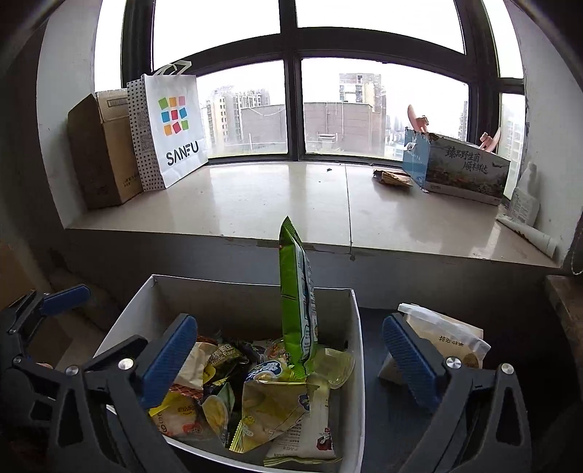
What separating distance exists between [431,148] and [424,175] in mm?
80

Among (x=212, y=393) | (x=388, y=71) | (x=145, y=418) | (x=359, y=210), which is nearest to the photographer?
(x=145, y=418)

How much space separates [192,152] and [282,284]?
30.47 inches

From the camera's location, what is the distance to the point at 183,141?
0.674 meters

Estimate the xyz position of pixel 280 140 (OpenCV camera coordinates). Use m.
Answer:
(-0.026, -0.426, 0.782)

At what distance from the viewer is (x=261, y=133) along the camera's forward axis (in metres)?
0.783

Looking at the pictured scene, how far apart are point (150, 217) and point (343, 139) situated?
0.684 metres

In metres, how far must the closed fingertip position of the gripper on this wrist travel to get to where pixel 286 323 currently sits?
0.056

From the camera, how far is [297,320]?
0.584 ft

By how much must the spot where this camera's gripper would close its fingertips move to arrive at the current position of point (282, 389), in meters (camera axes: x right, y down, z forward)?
(-0.005, 0.076, 0.030)

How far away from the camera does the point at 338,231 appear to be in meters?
0.346

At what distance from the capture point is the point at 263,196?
0.486 m

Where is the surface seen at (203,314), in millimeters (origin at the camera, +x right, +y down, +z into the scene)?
(-126, 94, 311)

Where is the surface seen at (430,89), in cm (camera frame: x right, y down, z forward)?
(51.7, -58.9, 52.3)

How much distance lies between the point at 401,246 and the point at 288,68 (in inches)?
28.08

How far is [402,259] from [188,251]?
36.1 centimetres

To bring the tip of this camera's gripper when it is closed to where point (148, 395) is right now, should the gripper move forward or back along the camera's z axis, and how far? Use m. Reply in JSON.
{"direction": "back", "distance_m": 0.071}

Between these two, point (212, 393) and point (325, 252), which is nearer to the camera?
point (212, 393)

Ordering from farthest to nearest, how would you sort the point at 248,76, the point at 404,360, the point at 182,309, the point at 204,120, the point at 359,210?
the point at 204,120 → the point at 248,76 → the point at 359,210 → the point at 182,309 → the point at 404,360

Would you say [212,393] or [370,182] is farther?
[370,182]

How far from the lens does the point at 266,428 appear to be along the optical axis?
15.4 centimetres

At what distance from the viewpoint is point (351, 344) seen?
22.6 cm

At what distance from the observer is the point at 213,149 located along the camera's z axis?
85.2 cm

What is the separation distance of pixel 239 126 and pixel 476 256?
876 millimetres

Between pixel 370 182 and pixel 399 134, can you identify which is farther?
pixel 399 134

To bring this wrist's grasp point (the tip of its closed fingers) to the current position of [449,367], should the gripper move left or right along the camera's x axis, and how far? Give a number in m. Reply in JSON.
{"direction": "right", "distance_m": 0.060}

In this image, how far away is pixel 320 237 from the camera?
1.099 feet
